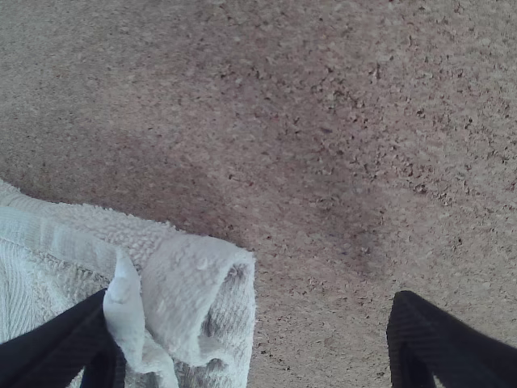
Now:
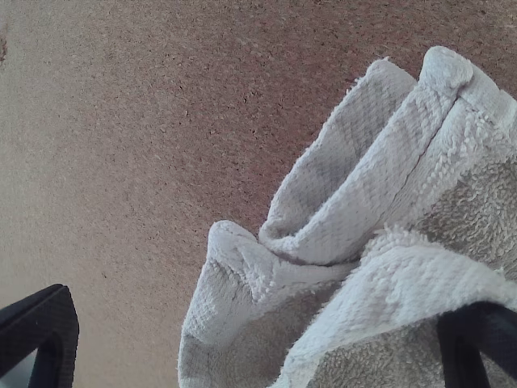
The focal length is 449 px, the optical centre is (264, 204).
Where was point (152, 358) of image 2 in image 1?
out of view
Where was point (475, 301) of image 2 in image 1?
on the gripper
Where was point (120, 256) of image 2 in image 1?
out of view
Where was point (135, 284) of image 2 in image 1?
out of view
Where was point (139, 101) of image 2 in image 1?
out of view
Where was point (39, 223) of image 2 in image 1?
out of view
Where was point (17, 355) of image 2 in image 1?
on the gripper
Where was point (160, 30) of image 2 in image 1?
out of view
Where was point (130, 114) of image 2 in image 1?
out of view
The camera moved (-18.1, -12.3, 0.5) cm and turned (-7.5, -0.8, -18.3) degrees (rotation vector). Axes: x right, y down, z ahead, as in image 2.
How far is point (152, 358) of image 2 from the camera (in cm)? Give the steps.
Same point in image 1: out of view, so can't triangulate
Depth by eye ≈ 22.6 cm
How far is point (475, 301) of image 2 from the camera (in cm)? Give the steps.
Same point in image 1: it moves with the camera, so can't triangulate
Depth by eye ≈ 8.0 cm
